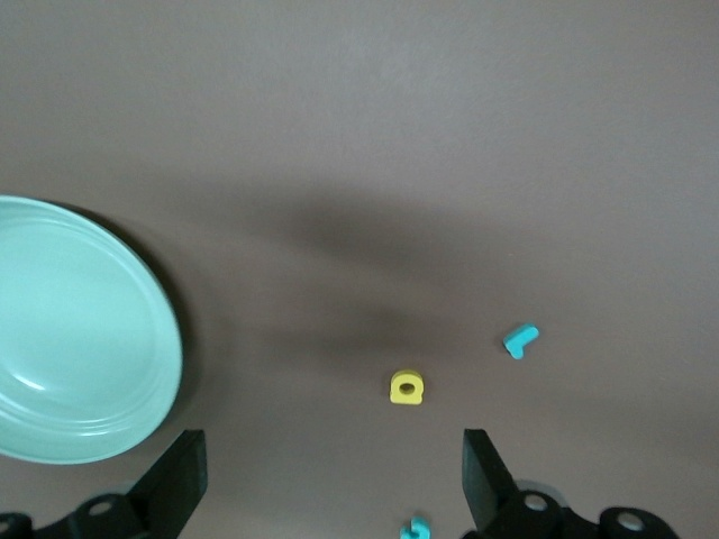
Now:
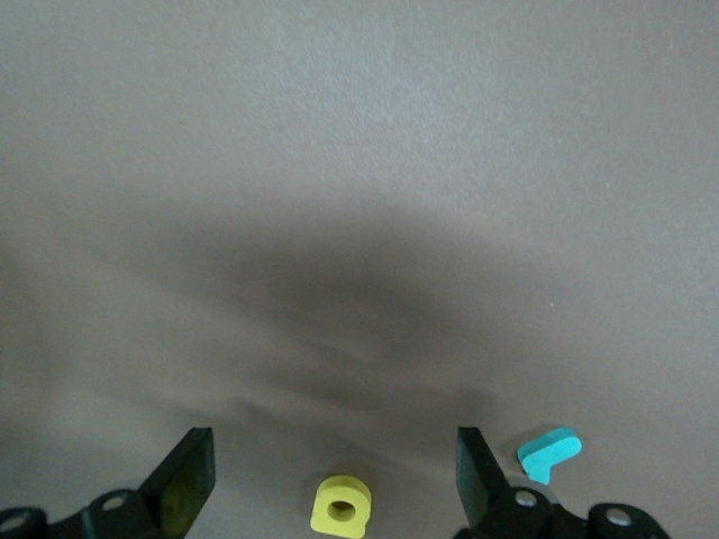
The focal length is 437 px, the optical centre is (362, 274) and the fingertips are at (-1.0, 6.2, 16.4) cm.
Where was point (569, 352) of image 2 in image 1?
[523, 278]
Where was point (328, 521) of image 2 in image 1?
[400, 396]
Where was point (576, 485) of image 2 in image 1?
[540, 357]
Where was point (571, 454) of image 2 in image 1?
[533, 337]
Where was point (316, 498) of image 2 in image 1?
[391, 383]
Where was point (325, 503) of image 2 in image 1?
[397, 386]
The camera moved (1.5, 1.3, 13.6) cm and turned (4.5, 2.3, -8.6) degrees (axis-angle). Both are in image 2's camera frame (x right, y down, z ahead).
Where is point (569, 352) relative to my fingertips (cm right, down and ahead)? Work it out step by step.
Match in image 1: (523, 278)
Lens distortion: small
Without the rotation = (523, 278) rotated by (-4.5, -2.3, 8.6) degrees = (499, 335)
Shift in x = 499 − 569 = -70 px
Pixels from centre = 499 − 362 = 137 px
Depth = (focal length × move right − pixels from centre × move ahead) / shift = (437 × 1.5 − 137 × 13.6) / (-70) = (655.5 − 1863.2) / (-70) = -1207.7 / (-70) = 17.3 cm
Right of the camera = (x − centre x) × depth / focal length = (569 − 362) × 17.3 / 437 = 8.2 cm
Down from the camera = (y − centre y) × depth / focal length = (352 − 274) × 17.3 / 437 = 3.1 cm
From the fingertips = (right, down, depth) − fingertips = (8.2, 3.1, 17.3) − (-1.0, 6.2, 16.4) = (9.2, -3.1, 0.9) cm
Between the fingers? no
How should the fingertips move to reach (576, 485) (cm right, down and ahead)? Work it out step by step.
Match in image 1: (540, 357)
Lens distortion: small
Without the rotation = (540, 357) rotated by (-4.5, -2.3, 8.6) degrees = (506, 416)
Shift in x = 506 − 576 = -70 px
Pixels from centre = 506 − 362 = 144 px
Depth = (focal length × move right − pixels from centre × move ahead) / shift = (437 × 1.5 − 144 × 13.6) / (-70) = (655.5 − 1958.4) / (-70) = -1302.9 / (-70) = 18.6 cm
Right of the camera ≈ 9.2 cm
Down from the camera ≈ 9.1 cm
From the fingertips = (right, down, depth) − fingertips = (9.2, 9.1, 18.6) − (-1.0, 6.2, 16.4) = (10.2, 2.9, 2.2) cm
Between the fingers? no
